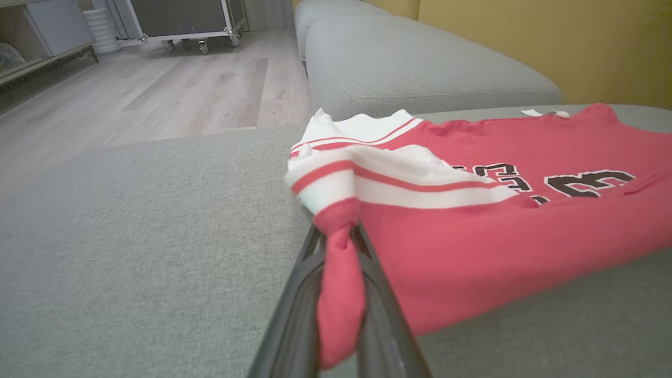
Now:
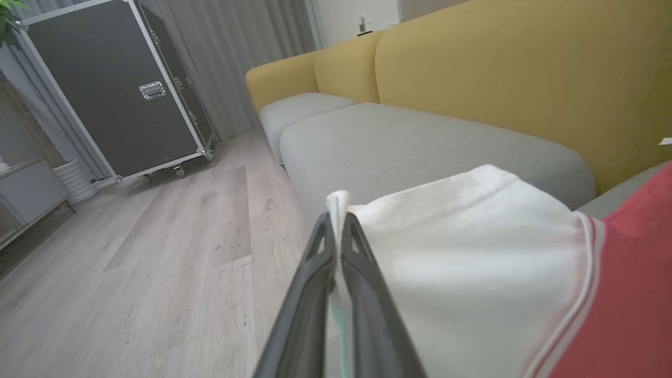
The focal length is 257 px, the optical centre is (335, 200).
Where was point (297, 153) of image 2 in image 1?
[320, 38]
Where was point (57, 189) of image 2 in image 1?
[85, 32]
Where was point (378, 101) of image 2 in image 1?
[416, 18]
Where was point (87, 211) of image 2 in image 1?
[110, 63]
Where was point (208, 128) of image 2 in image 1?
[239, 12]
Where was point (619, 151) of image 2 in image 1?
[593, 95]
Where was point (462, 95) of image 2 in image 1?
[490, 23]
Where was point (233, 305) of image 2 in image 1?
[232, 155]
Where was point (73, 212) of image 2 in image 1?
[96, 61]
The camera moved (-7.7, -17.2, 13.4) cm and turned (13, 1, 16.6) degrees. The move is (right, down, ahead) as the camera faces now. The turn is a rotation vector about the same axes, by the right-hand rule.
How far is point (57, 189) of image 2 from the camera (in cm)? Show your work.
In image 1: (85, 32)
Lens distortion: too large to triangulate
Depth ≈ 187.1 cm
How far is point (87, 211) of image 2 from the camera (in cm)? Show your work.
In image 1: (110, 63)
Lens distortion: too large to triangulate
Depth ≈ 198.3 cm
